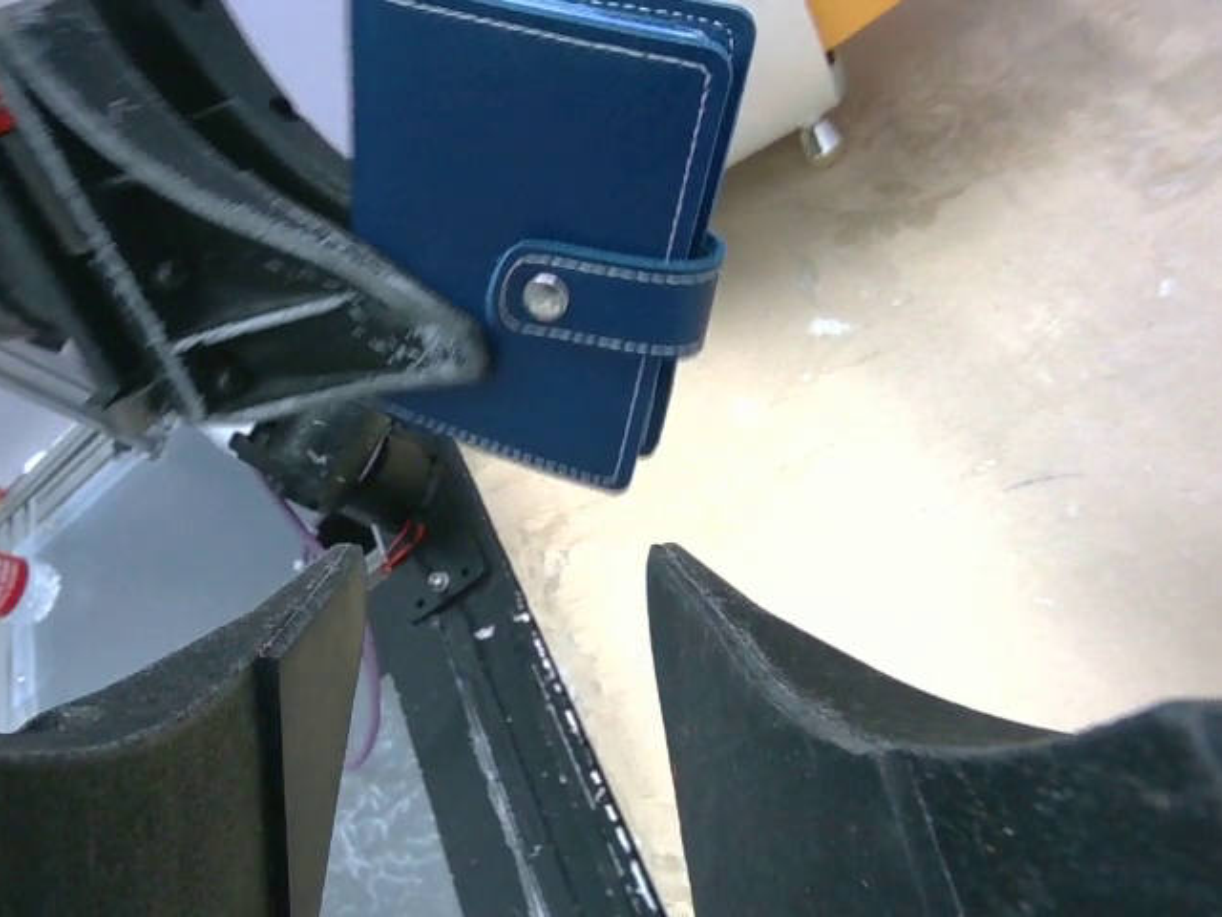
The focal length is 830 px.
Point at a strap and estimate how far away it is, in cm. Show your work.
Pixel: (573, 295)
Edge pixels: (489, 296), (713, 296)
Apparent size = 713 - 489 = 224 px
True size ≈ 4.6 cm
Depth = focal length · true size / apparent size = 830 · 4.6 / 224 = 17.0 cm
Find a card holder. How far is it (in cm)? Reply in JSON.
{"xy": [547, 109], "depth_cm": 15.0}
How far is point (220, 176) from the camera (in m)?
0.182
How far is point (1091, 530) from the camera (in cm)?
38.2
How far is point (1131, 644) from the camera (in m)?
0.359
